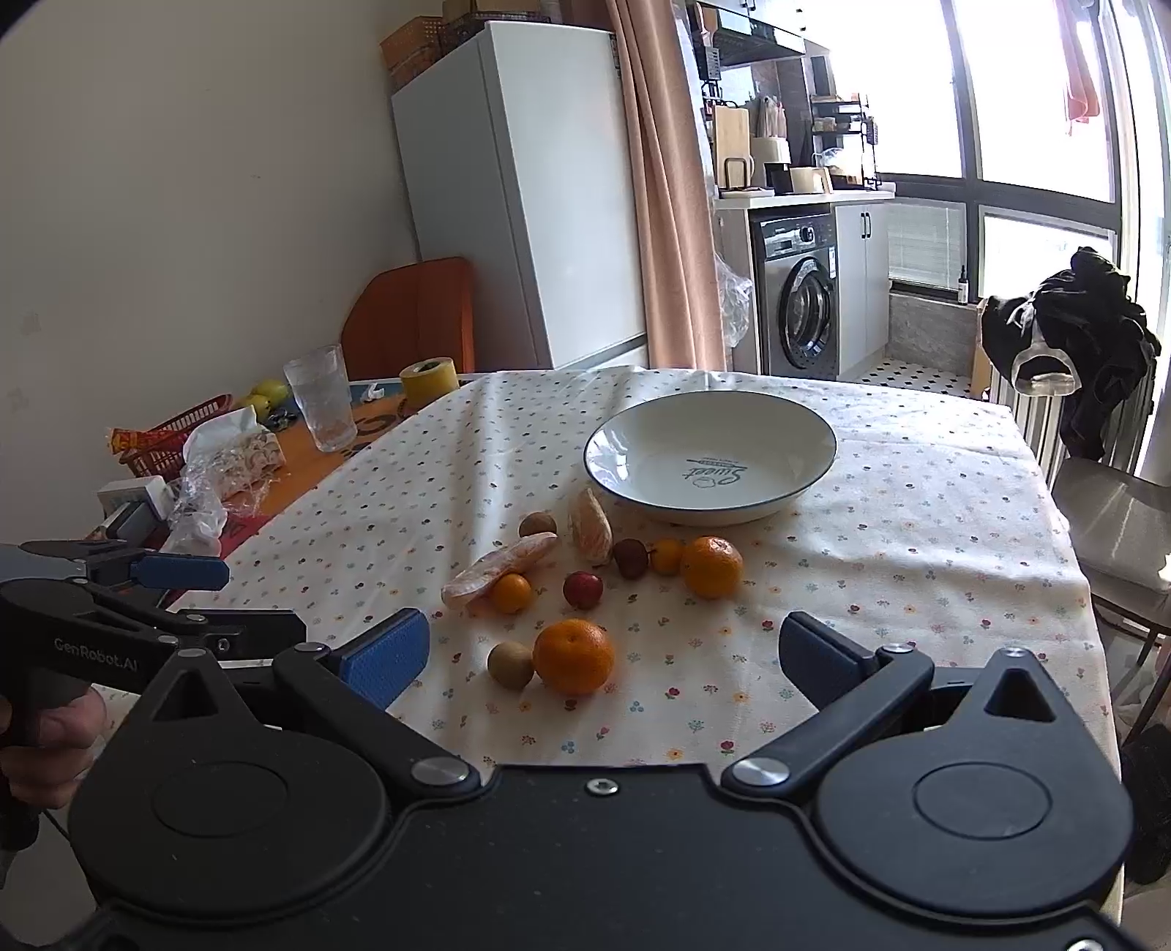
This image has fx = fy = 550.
Operator: check: width of the small brown fruit at pixel (x=510, y=662) < 4 cm?
Robot: yes
Operator: check: width of the small orange fruit at pixel (x=571, y=652) < 10 cm?
Robot: yes
Operator: Tell me the distance between the camera and the yellow tape roll at pixel (x=429, y=381). [cm] Reply in plain English.
Robot: The depth of the yellow tape roll at pixel (x=429, y=381) is 72 cm.
